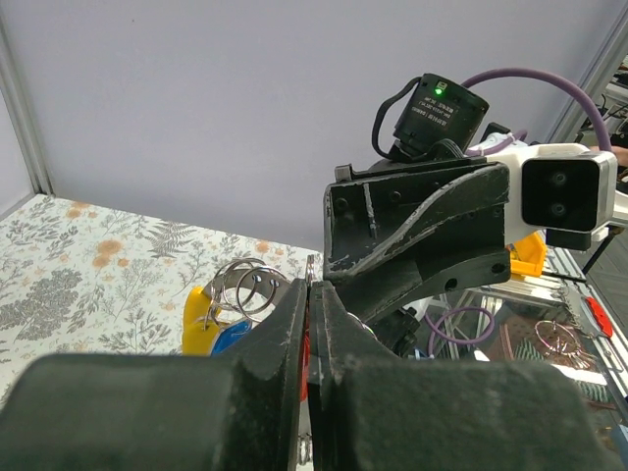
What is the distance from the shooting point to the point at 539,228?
0.236m

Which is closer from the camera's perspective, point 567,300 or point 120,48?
point 120,48

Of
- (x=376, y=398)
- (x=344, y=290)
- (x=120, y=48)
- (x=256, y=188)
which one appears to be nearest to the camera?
(x=376, y=398)

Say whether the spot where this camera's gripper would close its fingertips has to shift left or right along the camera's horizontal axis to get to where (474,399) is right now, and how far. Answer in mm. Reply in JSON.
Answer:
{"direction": "right", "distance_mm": 17}

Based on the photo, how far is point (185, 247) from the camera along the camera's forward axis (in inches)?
30.84

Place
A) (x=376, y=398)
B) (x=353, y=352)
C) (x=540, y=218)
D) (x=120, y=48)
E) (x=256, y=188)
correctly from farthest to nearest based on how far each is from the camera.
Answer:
(x=256, y=188) > (x=120, y=48) > (x=540, y=218) > (x=353, y=352) > (x=376, y=398)

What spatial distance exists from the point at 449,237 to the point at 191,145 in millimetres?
684

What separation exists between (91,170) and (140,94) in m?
0.234

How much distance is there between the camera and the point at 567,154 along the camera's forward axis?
0.216 metres

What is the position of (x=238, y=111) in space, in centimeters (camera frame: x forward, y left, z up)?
(73.0, 14.9, 24.8)

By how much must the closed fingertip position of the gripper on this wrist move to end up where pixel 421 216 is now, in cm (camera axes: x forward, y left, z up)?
(3.5, -5.4, 3.0)

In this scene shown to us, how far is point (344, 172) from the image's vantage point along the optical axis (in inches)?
8.92

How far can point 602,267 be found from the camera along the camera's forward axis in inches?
94.02

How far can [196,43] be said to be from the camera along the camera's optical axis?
663 mm

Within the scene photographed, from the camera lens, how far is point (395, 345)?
20.76 inches

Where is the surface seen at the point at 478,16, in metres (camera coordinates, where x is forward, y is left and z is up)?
(0.600, -0.257, 0.357)

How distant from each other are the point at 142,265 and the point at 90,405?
763 millimetres

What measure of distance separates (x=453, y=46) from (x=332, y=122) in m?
0.241

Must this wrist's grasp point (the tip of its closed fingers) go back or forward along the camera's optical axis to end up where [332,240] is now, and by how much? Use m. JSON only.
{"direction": "forward", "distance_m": 0.034}

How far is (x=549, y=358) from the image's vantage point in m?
0.717

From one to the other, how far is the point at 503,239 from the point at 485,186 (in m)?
0.038

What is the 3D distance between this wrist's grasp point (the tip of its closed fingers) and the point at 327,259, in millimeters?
24

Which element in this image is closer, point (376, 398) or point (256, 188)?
point (376, 398)

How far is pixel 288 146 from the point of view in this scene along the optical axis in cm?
76.4

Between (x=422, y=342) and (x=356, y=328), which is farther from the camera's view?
(x=422, y=342)

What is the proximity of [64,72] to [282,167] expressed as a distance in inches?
17.63

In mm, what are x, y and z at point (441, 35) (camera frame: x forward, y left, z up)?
(620, -204, 336)
